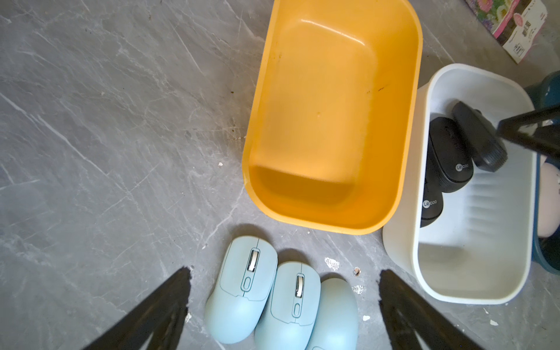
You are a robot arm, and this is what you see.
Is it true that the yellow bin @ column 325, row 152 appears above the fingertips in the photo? yep
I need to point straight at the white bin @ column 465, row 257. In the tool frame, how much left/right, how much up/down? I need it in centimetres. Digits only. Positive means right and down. (+25.6, +13.6)
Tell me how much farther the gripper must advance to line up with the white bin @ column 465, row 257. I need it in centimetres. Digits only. 12.8
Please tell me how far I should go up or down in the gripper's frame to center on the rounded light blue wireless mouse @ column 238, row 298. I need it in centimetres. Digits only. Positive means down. +10.3
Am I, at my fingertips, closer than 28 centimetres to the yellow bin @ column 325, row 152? yep
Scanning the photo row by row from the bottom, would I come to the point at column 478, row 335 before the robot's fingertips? yep
